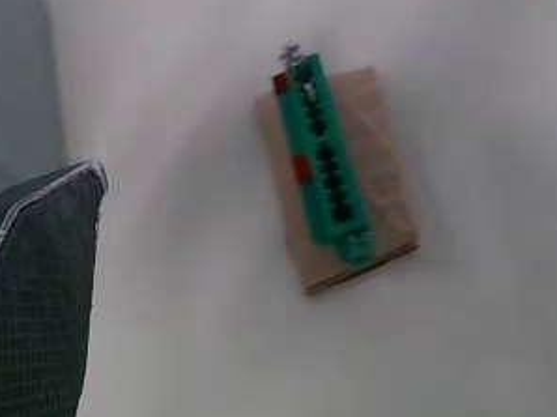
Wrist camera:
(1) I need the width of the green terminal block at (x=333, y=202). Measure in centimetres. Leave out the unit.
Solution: 1.1
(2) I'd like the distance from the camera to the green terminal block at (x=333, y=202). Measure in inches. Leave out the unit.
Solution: 5.8
